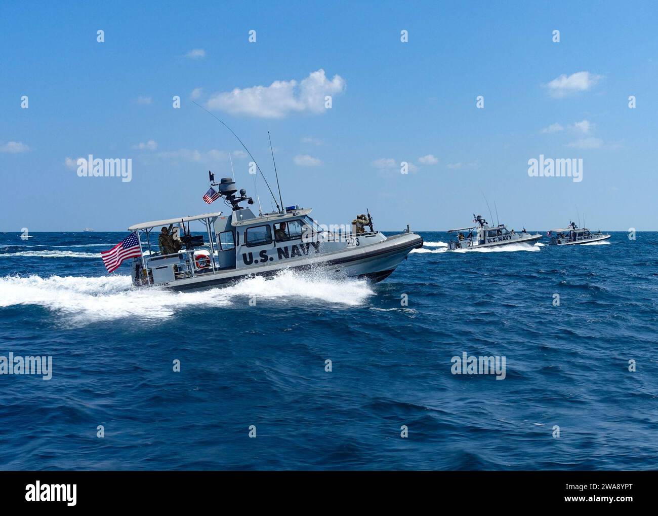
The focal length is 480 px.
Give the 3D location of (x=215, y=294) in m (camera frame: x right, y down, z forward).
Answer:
(-4.27, 1.36, 18.11)

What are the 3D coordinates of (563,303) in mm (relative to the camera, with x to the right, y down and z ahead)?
(10215, 1994, 20906)

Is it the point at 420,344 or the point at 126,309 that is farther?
the point at 126,309

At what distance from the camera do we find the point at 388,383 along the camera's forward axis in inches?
392

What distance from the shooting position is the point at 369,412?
826cm

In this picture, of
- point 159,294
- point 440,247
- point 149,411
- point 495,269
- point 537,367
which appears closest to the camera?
point 149,411

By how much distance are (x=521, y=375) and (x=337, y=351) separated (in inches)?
173

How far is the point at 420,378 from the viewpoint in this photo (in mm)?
10320

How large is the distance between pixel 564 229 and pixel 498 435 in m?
74.2

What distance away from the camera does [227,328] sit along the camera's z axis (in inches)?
552

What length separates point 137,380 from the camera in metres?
9.89

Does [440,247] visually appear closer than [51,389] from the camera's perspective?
No

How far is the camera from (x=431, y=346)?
512 inches

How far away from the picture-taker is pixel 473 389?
9.64m

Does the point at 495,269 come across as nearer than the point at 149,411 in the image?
No

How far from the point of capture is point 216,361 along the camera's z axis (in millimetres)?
11133

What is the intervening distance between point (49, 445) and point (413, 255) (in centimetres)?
5400

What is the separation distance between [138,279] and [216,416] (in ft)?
39.7

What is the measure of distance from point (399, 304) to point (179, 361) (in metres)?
9.96

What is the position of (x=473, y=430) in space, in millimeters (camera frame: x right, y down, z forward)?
(2277, 2716, 7566)

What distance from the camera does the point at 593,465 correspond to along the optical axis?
6.46 m

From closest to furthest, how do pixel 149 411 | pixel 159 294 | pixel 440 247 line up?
pixel 149 411
pixel 159 294
pixel 440 247

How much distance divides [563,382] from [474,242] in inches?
2089
